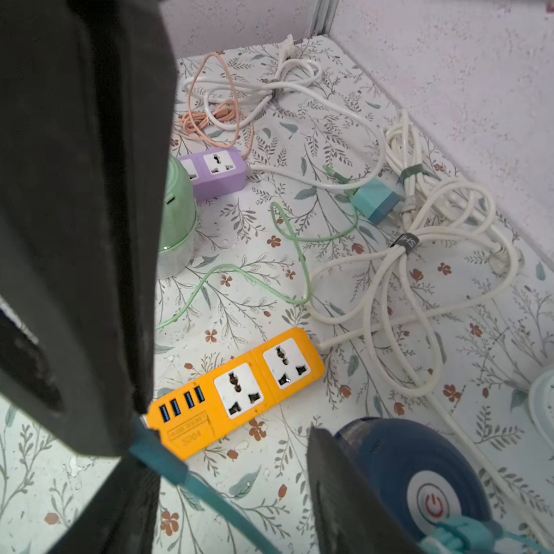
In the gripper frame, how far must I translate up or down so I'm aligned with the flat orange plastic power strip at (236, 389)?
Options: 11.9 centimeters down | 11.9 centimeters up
11.9 centimeters down
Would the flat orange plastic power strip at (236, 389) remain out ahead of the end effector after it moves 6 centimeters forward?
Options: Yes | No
Yes
